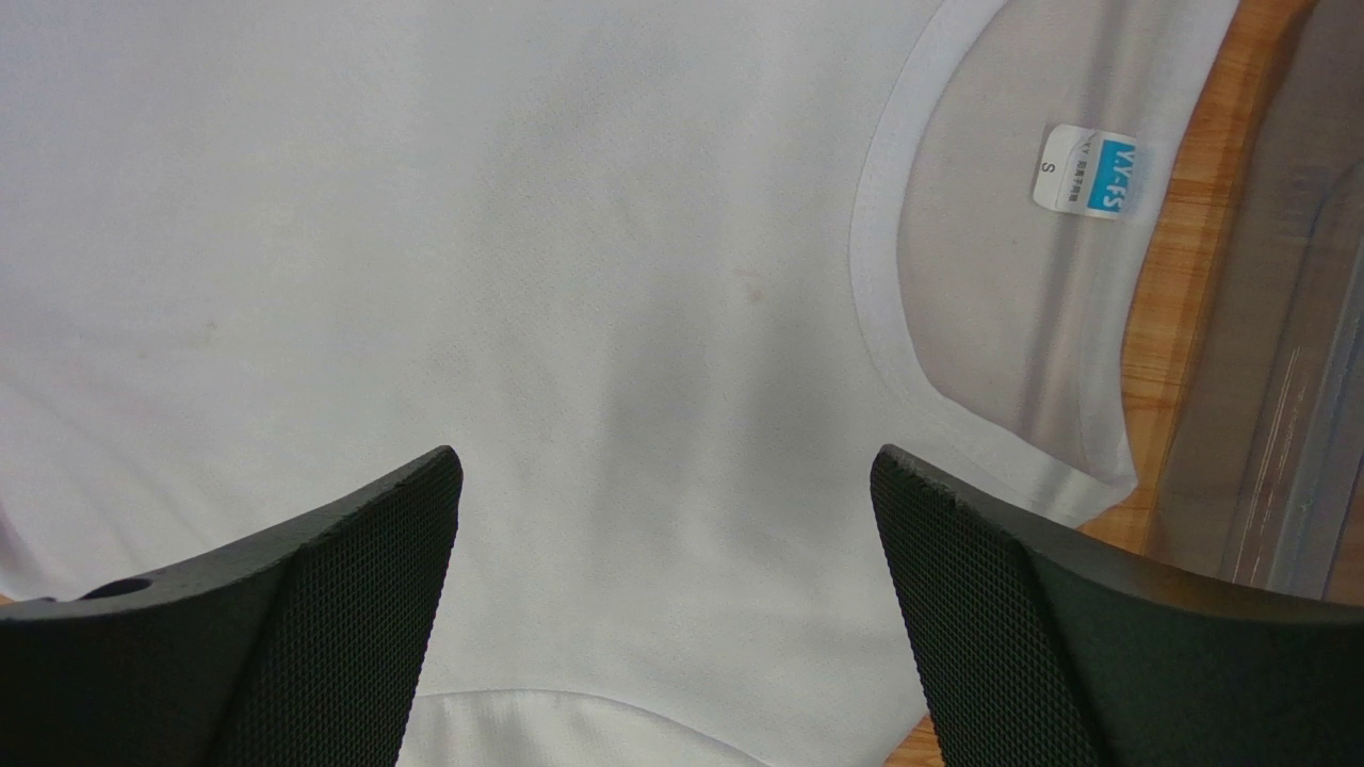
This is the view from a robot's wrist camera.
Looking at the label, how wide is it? 1.1 inches
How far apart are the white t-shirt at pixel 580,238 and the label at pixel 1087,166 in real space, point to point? 6.2 inches
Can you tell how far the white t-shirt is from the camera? 8.6 inches
